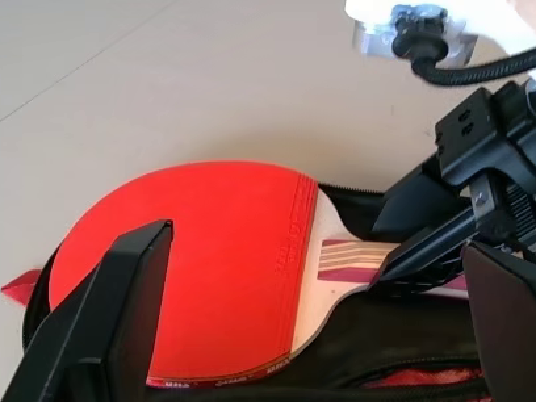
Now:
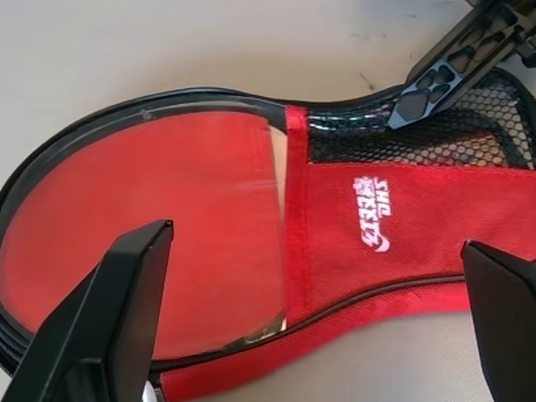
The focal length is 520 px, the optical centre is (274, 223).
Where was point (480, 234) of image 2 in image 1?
hidden
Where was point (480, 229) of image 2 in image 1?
hidden
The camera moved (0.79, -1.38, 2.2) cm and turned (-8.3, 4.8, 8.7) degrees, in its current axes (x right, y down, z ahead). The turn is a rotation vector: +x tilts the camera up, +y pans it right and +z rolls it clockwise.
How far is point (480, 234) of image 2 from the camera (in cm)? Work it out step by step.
Same point in image 1: hidden, so can't triangulate
Depth ~ 23.1 cm
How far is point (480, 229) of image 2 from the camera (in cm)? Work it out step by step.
Same point in image 1: hidden, so can't triangulate
Depth ~ 23.2 cm
